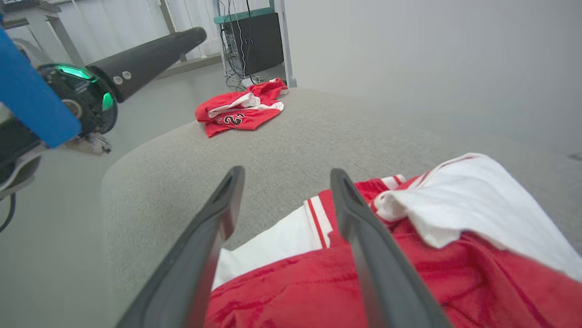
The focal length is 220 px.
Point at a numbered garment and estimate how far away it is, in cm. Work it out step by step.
Pixel: (239, 110)
Opposite edges: (203, 122), (277, 100)
Span in pixels = √((277 − 203)² + (122 − 100)²) = 77 px
True span ≈ 15.9 cm
Depth = focal length × true span ÷ span in pixels = 220 × 15.9 ÷ 77 = 45.4 cm
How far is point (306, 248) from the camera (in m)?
0.185
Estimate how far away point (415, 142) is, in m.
0.296
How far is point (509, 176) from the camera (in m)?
0.174
